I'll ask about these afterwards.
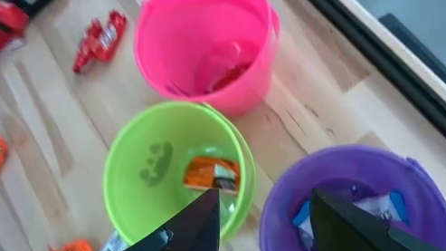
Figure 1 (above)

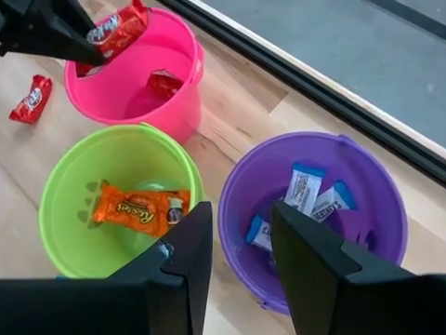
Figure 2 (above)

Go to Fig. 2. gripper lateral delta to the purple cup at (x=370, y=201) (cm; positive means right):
12.6
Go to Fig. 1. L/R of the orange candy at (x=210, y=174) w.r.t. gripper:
left
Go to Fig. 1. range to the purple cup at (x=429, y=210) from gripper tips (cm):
19.3
